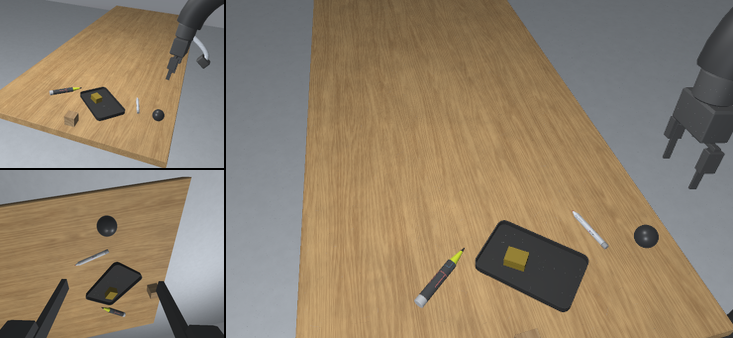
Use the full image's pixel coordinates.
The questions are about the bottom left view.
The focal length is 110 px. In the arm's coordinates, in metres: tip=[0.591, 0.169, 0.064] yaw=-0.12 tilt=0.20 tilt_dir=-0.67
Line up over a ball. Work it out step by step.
Ball: at (106, 226)
Going straight down, the gripper lands at: (100, 224)
Error right in the picture: about 0.010 m
Error up in the picture: about -0.003 m
Picture right, in the arm's axes = (cos(yaw), sin(yaw)) = (cos(-0.12), sin(-0.12)) = (0.993, -0.120)
Picture up, in the arm's axes = (-sin(yaw), cos(yaw)) = (0.120, 0.993)
Move = error right * picture right + error up * picture up = 0.010 * (0.993, -0.120) + (-0.003) * (0.120, 0.993) = (0.010, -0.004) m
Target = tip + move = (0.591, 0.169) + (0.010, -0.004) = (0.601, 0.165) m
Length of the move = sqrt(0.010^2 + (-0.004)^2) = 0.011 m
Already lined up (within 0.02 m)? 0.011 < 0.02, so yes
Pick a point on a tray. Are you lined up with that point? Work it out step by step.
Tray: at (113, 281)
Going straight down, the gripper lands at: (100, 224)
Error right in the picture: about 0.034 m
Error up in the picture: about -0.205 m
Picture right, in the arm's axes = (cos(yaw), sin(yaw)) = (cos(-0.12), sin(-0.12)) = (0.993, -0.120)
Picture up, in the arm's axes = (-sin(yaw), cos(yaw)) = (0.120, 0.993)
Move = error right * picture right + error up * picture up = 0.034 * (0.993, -0.120) + (-0.205) * (0.120, 0.993) = (0.009, -0.208) m
Target = tip + move = (0.591, 0.169) + (0.009, -0.208) = (0.600, -0.039) m
Length of the move = sqrt(0.009^2 + (-0.208)^2) = 0.208 m
Lined up (within 0.02 m)? 0.208 >= 0.02, so no
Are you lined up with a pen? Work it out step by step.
Pen: at (92, 257)
Going straight down, the gripper lands at: (100, 224)
Error right in the picture: about -0.025 m
Error up in the picture: about -0.098 m
Picture right, in the arm's axes = (cos(yaw), sin(yaw)) = (cos(-0.12), sin(-0.12)) = (0.993, -0.120)
Picture up, in the arm's axes = (-sin(yaw), cos(yaw)) = (0.120, 0.993)
Move = error right * picture right + error up * picture up = -0.025 * (0.993, -0.120) + (-0.098) * (0.120, 0.993) = (-0.037, -0.094) m
Target = tip + move = (0.591, 0.169) + (-0.037, -0.094) = (0.554, 0.075) m
Length of the move = sqrt((-0.037)^2 + (-0.094)^2) = 0.101 m
Lined up (within 0.02 m)? 0.101 >= 0.02, so no
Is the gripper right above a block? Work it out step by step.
Block: at (111, 293)
Going straight down, the gripper lands at: (100, 224)
Error right in the picture: about 0.021 m
Error up in the picture: about -0.239 m
Picture right, in the arm's axes = (cos(yaw), sin(yaw)) = (cos(-0.12), sin(-0.12)) = (0.993, -0.120)
Picture up, in the arm's axes = (-sin(yaw), cos(yaw)) = (0.120, 0.993)
Move = error right * picture right + error up * picture up = 0.021 * (0.993, -0.120) + (-0.239) * (0.120, 0.993) = (-0.008, -0.240) m
Target = tip + move = (0.591, 0.169) + (-0.008, -0.240) = (0.583, -0.071) m
Length of the move = sqrt((-0.008)^2 + (-0.240)^2) = 0.240 m
Lined up (within 0.02 m)? 0.240 >= 0.02, so no
